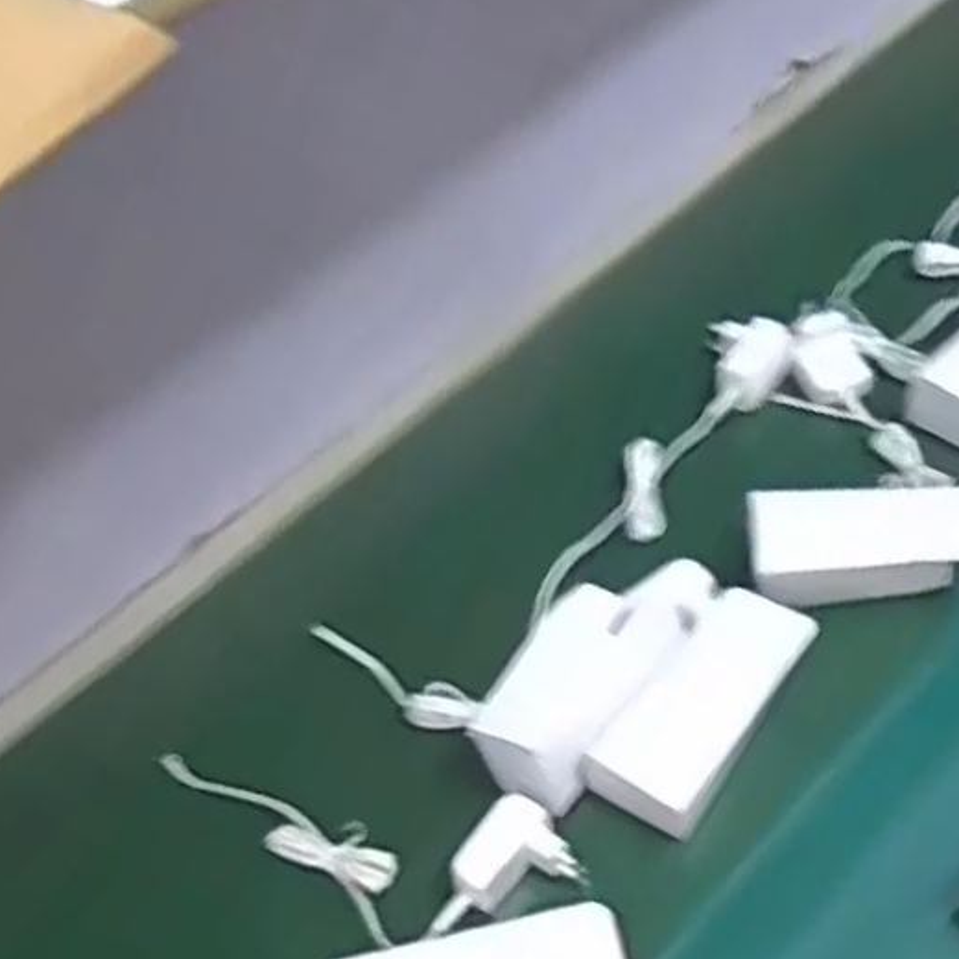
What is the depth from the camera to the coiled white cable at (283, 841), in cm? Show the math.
Edges: (160, 757), (390, 946)
True span across the line of sight: about 17.3 cm
Span in pixels = sqrt((390 - 160)^2 + (946 - 757)^2) = 298 px
Focal length: about 1310 px
Distance from the camera = focal length * true span / span in pixels = 1310 * 17.3 / 298 = 76.1 cm
